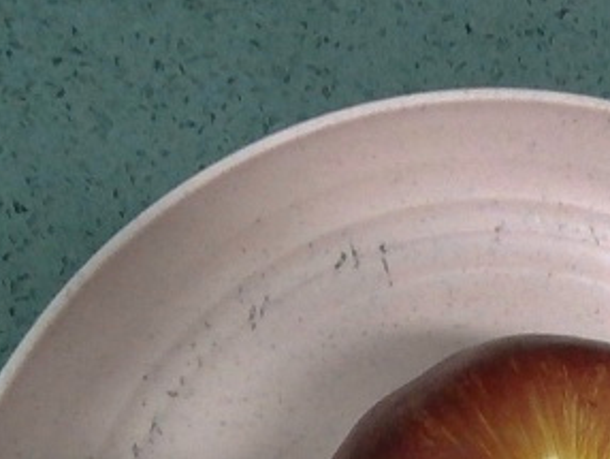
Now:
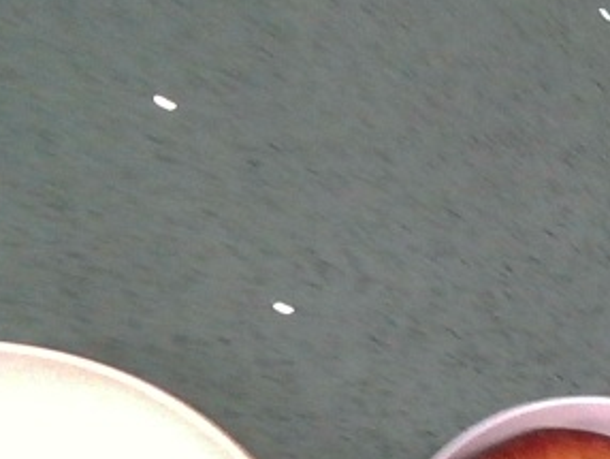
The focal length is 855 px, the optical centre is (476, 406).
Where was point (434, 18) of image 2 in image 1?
out of view
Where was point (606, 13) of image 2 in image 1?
out of view
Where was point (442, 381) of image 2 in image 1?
out of view
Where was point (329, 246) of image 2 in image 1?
out of view
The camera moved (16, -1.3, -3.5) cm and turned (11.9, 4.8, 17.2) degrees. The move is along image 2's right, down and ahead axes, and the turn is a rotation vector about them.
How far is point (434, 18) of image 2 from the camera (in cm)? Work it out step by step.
In image 1: out of view, so can't triangulate
Depth ≈ 38.0 cm
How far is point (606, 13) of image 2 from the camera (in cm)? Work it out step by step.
In image 1: out of view, so can't triangulate
Depth ≈ 39.8 cm
